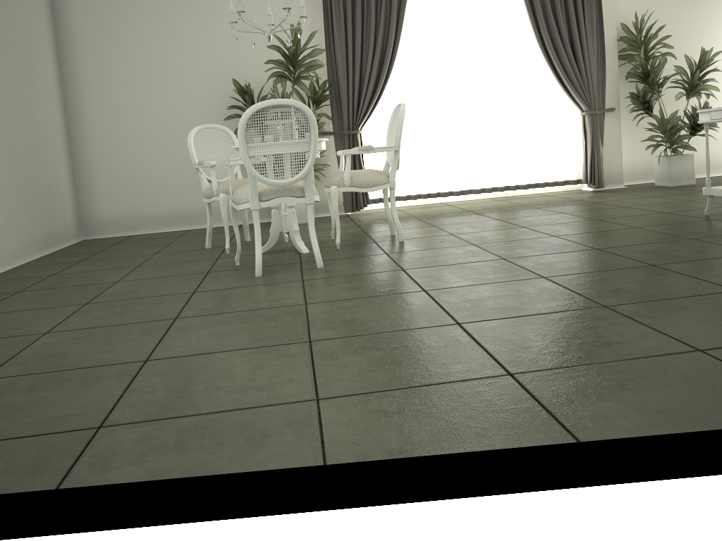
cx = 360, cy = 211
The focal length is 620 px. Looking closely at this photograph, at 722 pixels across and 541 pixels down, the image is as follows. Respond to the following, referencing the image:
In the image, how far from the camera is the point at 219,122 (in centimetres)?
701

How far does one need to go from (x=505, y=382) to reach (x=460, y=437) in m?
0.37

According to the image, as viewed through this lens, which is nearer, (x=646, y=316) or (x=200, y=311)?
(x=646, y=316)

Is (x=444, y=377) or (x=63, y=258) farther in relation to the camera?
(x=63, y=258)

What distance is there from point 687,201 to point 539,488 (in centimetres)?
507

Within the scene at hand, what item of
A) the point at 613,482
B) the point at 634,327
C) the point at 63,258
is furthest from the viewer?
the point at 63,258

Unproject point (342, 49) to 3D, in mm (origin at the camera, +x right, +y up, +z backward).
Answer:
(-206, 1787, -6858)

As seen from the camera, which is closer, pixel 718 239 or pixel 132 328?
pixel 132 328

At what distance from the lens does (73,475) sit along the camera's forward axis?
58.3 inches

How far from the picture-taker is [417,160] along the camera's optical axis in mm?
7293

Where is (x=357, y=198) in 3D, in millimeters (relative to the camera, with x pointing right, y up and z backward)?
(-36, 151, -6982)

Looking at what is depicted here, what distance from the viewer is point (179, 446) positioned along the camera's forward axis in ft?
5.21

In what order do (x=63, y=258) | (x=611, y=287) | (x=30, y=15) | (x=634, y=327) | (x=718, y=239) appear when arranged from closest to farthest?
(x=634, y=327) → (x=611, y=287) → (x=718, y=239) → (x=63, y=258) → (x=30, y=15)

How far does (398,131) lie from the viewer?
4.67m

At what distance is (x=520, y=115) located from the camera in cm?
730

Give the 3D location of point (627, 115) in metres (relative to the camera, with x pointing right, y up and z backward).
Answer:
(3.37, 1.22, -7.87)

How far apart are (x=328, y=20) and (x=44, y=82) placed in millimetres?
3006

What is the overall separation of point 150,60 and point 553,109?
182 inches

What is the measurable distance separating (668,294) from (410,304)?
3.59 ft

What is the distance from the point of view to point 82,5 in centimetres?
673

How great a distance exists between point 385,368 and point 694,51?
300 inches

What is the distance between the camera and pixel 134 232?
23.0 ft

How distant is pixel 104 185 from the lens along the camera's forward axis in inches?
272
